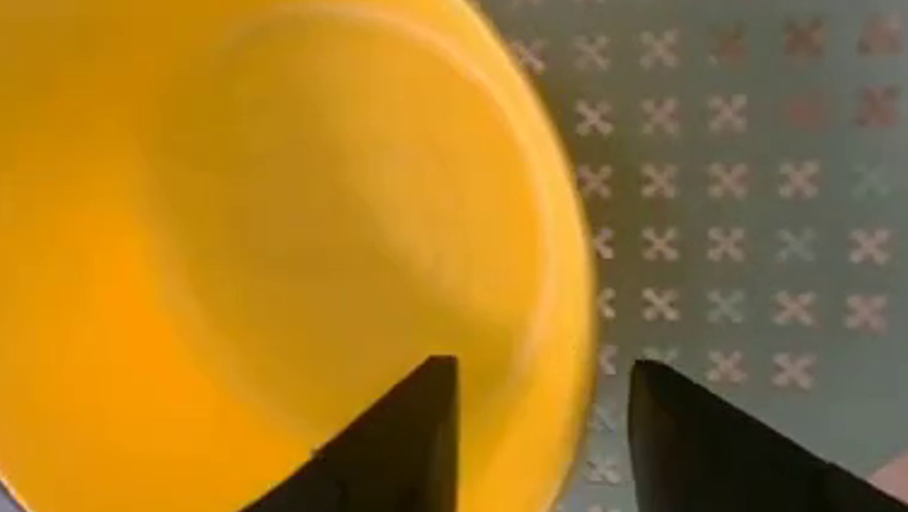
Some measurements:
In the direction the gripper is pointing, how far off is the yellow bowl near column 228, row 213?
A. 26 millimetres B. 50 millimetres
B
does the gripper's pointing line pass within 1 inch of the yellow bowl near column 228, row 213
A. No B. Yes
A
